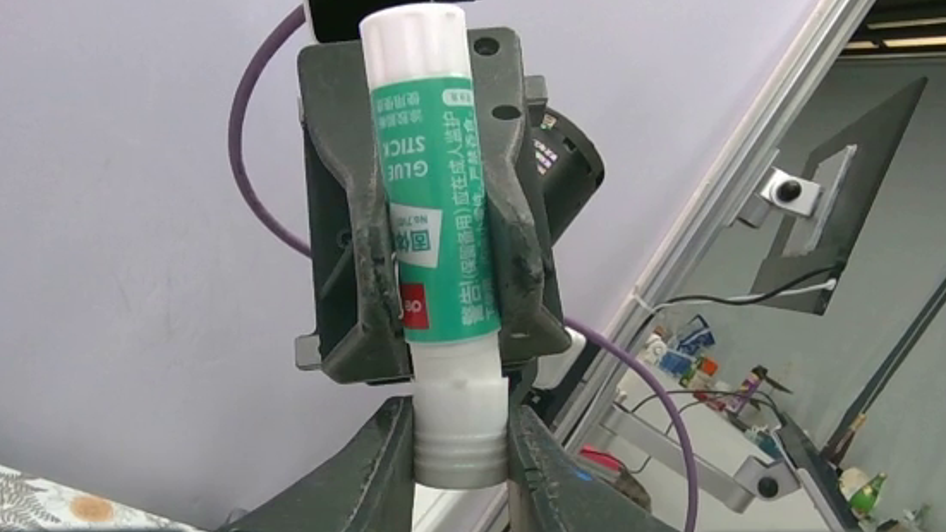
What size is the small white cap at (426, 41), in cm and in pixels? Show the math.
Actual size ≈ 1.8 cm
Edge pixels: (364, 51), (466, 36)
Size in the image = √((466 − 364)² + (51 − 36)²) = 103 px
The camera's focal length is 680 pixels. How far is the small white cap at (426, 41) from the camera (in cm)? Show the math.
Distance from the camera = focal length × actual size / size in the image = 680 × 1.8 / 103 = 11.9 cm
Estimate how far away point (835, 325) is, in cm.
310.2
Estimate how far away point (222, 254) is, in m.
0.672
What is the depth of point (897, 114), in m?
0.631
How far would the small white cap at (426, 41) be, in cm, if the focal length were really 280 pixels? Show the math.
Distance from the camera = focal length × actual size / size in the image = 280 × 1.8 / 103 = 4.9 cm
